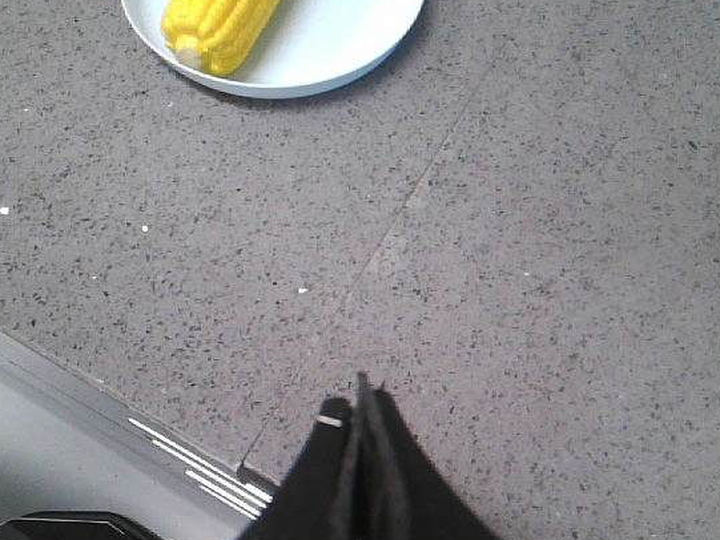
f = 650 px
Looking at this photo, what's the depth of the plate at [353, 23]?
a: 0.707 m
b: 0.405 m
b

Depth-wise, point [551, 260] or point [686, 478]: which comes first?
a: point [551, 260]
b: point [686, 478]
b

From this vantage point, how far off is the corn at [229, 8]?
a: 0.655 m
b: 0.346 m
b

how much farther is point [350, 112] compared to point [64, 337]
a: 0.071 m
b: 0.123 m
a

Is point [277, 353] less than 0.2 m out from the lens?
a: Yes
b: No
b

Find the distance between point [423, 158] and the camera.
a: 0.661 m
b: 0.362 m
b

